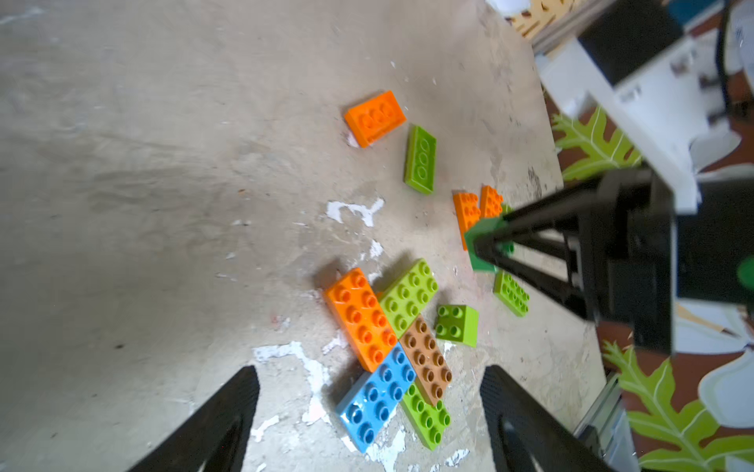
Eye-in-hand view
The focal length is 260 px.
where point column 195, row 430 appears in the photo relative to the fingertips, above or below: below
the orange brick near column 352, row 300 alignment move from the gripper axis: left: 15 millimeters, down: 36 millimeters
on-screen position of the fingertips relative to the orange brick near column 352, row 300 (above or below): below
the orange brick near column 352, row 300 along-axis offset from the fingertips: 83 millimeters
